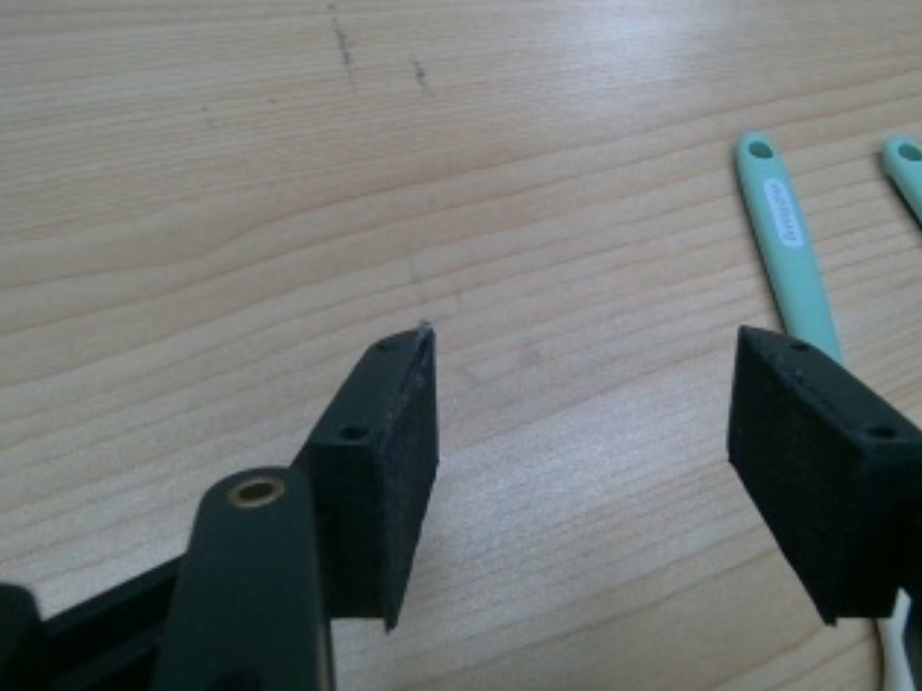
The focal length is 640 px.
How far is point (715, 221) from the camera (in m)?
0.18
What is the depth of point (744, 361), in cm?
9.6
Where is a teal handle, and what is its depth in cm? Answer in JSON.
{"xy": [774, 209], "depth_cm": 17.7}
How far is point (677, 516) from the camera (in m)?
0.14
